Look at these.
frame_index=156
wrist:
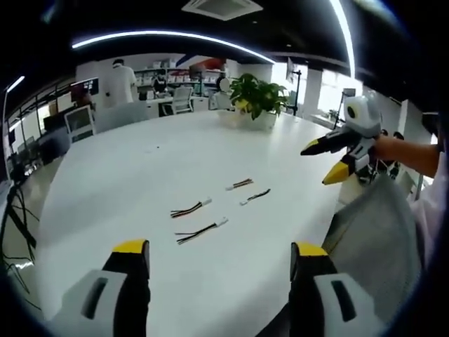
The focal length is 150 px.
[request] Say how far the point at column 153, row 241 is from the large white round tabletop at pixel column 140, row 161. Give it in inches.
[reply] 12.4 inches.
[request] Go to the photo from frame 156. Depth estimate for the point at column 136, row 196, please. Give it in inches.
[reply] 11.9 inches.
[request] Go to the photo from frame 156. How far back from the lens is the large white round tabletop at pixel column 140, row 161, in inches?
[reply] 17.3 inches.
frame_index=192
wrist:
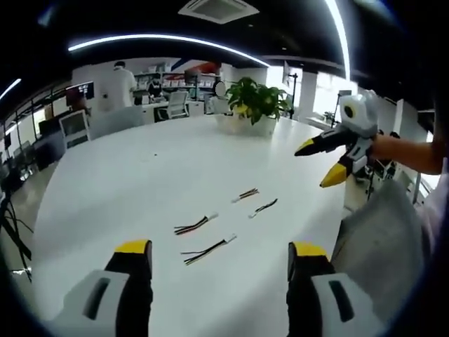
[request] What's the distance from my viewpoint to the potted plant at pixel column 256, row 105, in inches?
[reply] 27.2 inches.
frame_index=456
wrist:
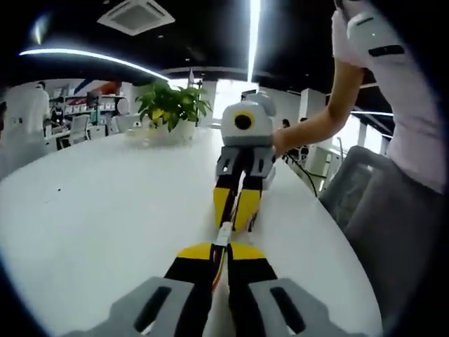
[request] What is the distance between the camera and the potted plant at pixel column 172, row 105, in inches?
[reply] 22.5 inches.
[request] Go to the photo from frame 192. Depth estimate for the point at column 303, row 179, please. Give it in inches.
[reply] 16.8 inches.
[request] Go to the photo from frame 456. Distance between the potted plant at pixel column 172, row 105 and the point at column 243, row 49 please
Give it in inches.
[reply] 147.6 inches.
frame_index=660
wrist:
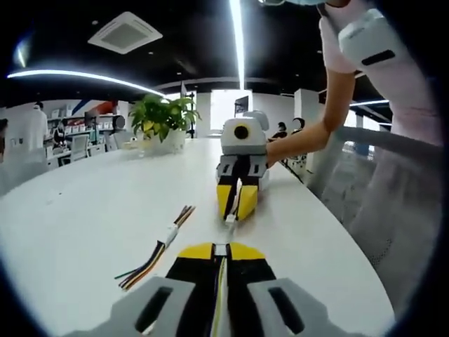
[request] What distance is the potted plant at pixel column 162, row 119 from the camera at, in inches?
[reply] 24.5 inches.
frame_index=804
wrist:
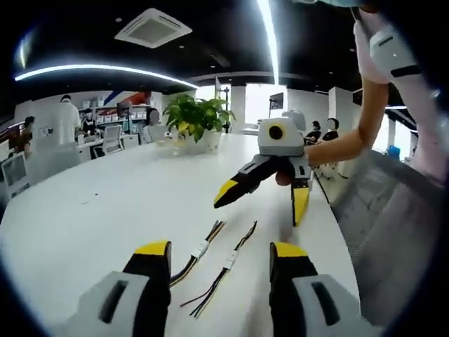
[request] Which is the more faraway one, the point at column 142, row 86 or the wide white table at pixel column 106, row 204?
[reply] The point at column 142, row 86.
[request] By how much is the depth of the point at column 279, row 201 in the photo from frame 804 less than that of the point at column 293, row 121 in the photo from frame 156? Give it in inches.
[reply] 39.8 inches.
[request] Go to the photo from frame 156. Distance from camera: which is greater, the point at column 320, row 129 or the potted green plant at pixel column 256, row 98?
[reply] The point at column 320, row 129.
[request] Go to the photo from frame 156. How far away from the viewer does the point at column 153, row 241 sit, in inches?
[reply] 8.5 inches.
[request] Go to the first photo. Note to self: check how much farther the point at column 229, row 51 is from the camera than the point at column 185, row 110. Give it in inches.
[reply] 62.1 inches.
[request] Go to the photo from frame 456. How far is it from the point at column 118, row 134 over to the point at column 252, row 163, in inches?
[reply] 46.9 inches.
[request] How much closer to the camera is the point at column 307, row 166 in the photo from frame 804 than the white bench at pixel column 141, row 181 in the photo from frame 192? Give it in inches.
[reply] 6.1 inches.
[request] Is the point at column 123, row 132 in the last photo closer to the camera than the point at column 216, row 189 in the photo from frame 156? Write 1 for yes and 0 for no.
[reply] 0
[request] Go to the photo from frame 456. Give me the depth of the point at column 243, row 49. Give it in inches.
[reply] 109.3 inches.
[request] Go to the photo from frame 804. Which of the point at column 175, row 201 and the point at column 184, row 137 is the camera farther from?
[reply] The point at column 184, row 137.
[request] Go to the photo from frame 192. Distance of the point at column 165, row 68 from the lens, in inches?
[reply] 177.0 inches.
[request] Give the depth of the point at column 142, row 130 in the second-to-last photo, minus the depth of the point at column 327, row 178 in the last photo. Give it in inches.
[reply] -75.3 inches.
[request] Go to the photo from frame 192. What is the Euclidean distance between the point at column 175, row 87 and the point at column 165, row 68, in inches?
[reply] 39.7 inches.
